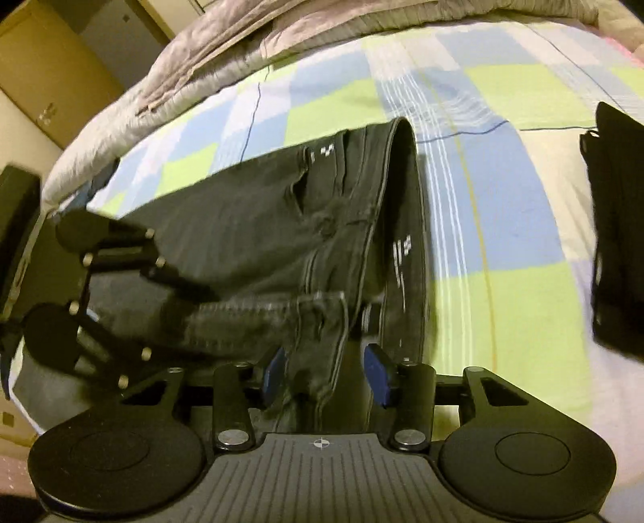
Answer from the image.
Given the point at (192, 152) and the point at (459, 150), return the one closer to the camera.
I'd say the point at (459, 150).
From the point at (445, 278), how far is the point at (459, 150) in mm?
approx 143 millimeters
What's the depth to the point at (445, 278) in mm?
About 209 millimeters.
Which is at a greater distance from the camera, the point at (417, 210) or the point at (329, 466)?
Probably the point at (417, 210).
